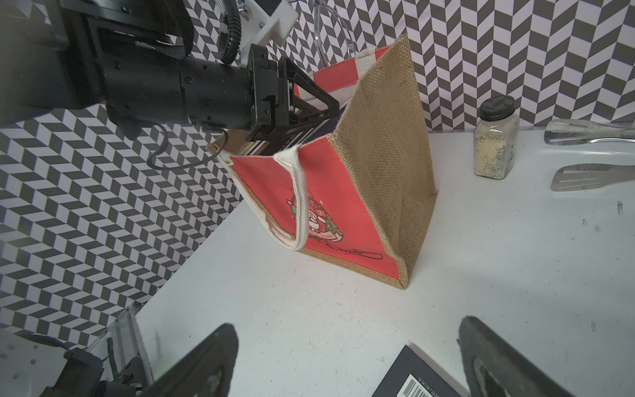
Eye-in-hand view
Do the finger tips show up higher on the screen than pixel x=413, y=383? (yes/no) Yes.
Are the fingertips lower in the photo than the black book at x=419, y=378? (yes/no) No.
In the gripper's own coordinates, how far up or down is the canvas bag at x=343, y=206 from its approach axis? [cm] The TCP, moving up or down in gripper coordinates to center on the canvas bag at x=343, y=206, needs to go 2.2 centimetres down.
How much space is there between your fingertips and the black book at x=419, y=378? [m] I estimate 0.221 metres.
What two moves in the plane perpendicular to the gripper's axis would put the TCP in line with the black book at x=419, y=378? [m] It's 0.100 metres to the right and 0.181 metres down.
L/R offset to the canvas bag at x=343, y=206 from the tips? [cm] Should be 1.7 centimetres to the right.
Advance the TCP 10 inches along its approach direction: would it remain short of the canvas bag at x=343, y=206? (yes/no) No.
